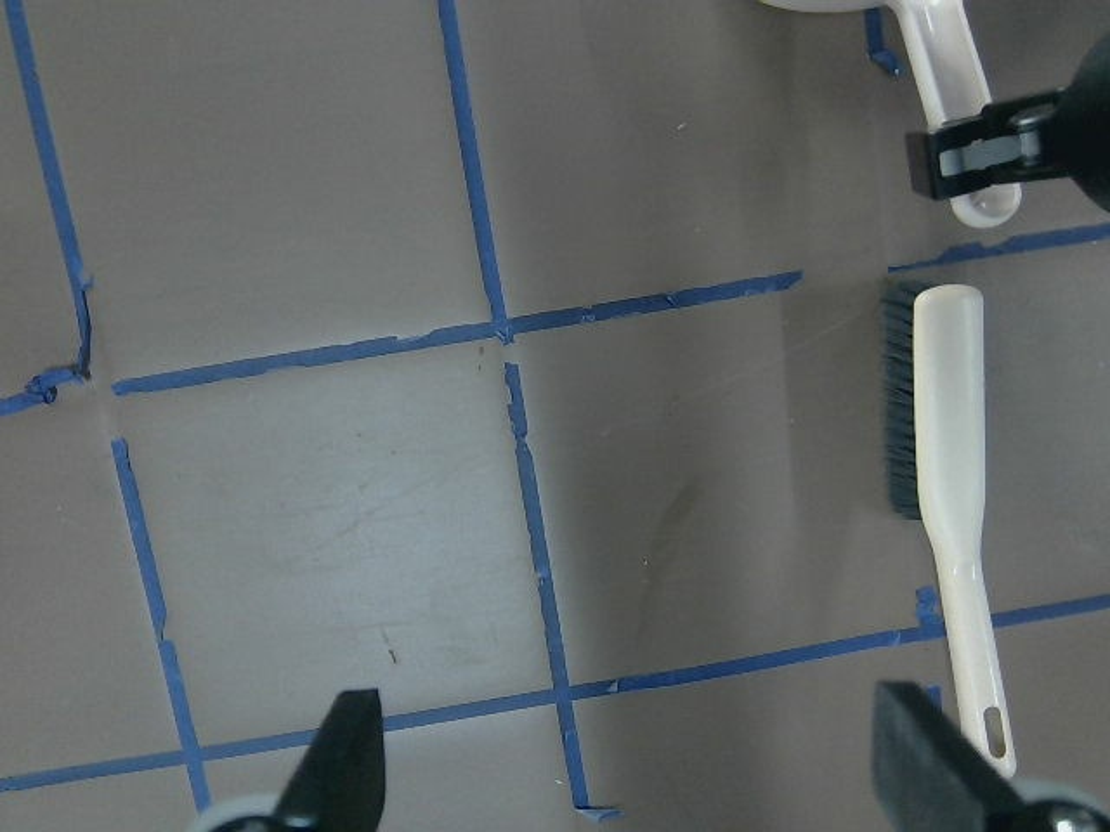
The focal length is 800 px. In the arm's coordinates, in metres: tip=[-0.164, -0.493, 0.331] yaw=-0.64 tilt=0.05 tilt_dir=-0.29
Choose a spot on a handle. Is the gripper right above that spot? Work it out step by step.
Handle: pixel (939, 39)
Going straight down, the gripper lands at: (559, 459)
Gap right in the image ≈ 0.202 m
Gap up in the image ≈ 0.229 m
Image right, in the arm's axes = (cos(yaw), sin(yaw)) = (cos(-0.64), sin(-0.64)) = (0.802, -0.597)
Image up, in the arm's axes = (-sin(yaw), cos(yaw)) = (0.597, 0.802)
Move = gap right × image right + gap up × image up = 0.202 × (0.802, -0.597) + 0.229 × (0.597, 0.802) = (0.299, 0.063) m
Target = tip + move = (-0.164, -0.493) + (0.299, 0.063) = (0.135, -0.430) m
Distance to move = √(0.299² + 0.063²) = 0.306 m
Lined up (within 0.02 m)? 0.306 ≥ 0.02, so no
